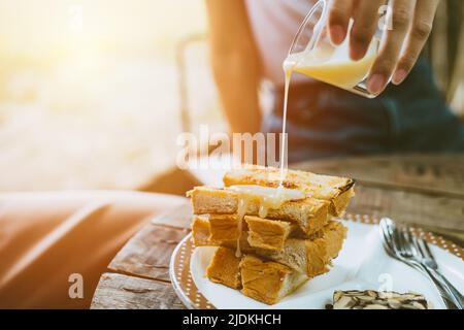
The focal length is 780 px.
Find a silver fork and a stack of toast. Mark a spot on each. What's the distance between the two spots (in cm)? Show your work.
Silver fork: pixel (408, 259), depth ≈ 59.5 cm
Stack of toast: pixel (269, 228), depth ≈ 55.3 cm
Difference across the image ≈ 11.2 cm
Depth difference = 59.5 − 55.3 = 4.2 cm
Total distance = √(difference across the image² + depth difference²) = √(11.2² + 4.2²) = 12.0 cm
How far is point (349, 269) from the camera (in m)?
0.597
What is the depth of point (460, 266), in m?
0.583
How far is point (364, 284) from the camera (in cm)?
57.3
